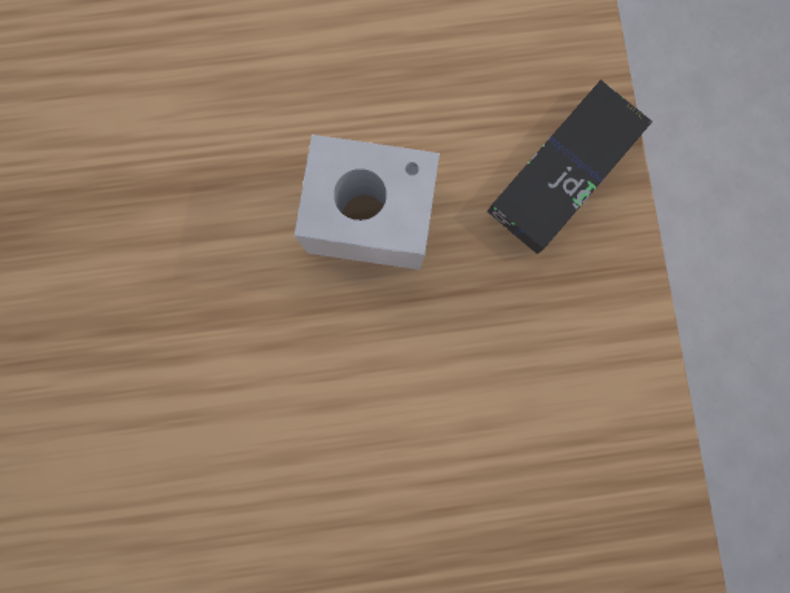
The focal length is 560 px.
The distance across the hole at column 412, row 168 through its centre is 0.008 metres.
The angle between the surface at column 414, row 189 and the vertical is 90°.
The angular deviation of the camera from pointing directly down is 6°.
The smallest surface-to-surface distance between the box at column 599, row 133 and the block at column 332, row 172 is 0.037 metres.
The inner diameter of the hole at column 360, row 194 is 0.029 metres.
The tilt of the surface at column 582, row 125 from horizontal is 0°.
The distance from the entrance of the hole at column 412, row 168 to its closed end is 0.005 metres.
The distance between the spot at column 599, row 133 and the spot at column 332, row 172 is 0.170 metres.
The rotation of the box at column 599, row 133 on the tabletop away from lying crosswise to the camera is 49°.
